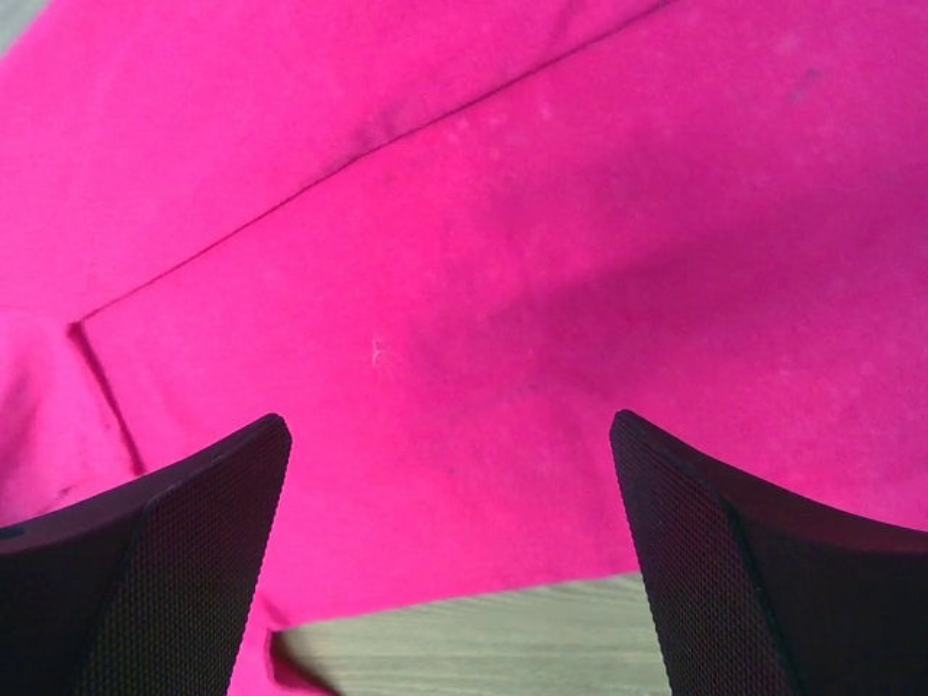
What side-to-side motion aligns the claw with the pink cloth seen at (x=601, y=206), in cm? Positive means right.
5
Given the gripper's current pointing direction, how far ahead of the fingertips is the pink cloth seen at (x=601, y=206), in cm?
9
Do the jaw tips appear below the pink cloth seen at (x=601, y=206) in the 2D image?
yes
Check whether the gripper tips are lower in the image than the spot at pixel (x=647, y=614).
no
